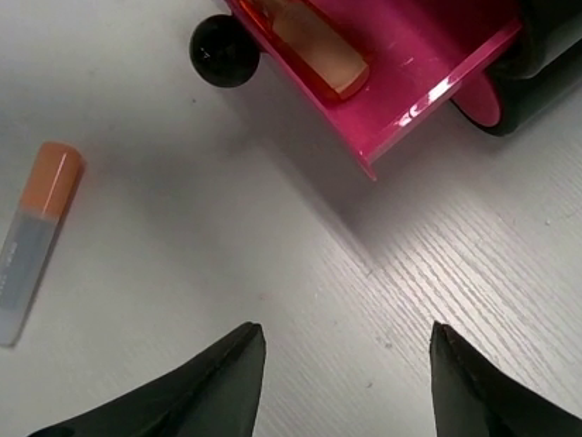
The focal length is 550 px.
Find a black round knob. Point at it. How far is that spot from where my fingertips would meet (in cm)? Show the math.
Where the fingertips would meet: at (346, 337), depth ≈ 14.9 cm
Black round knob: at (223, 48), depth ≈ 24.1 cm
Forward = object depth − fingertip depth = 24.1 − 14.9 = 9.2 cm
Right of the fingertips ≈ -5.8 cm
Down from the fingertips ≈ -11.6 cm
Distance = √(forward² + right² + down²) = √(9.2² + (-5.8)² + (-11.6)²) = 15.9 cm
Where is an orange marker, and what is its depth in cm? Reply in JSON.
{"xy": [57, 169], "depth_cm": 31.4}
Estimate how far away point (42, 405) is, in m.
0.305
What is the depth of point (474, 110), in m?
0.296
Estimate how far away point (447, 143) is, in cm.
31.6
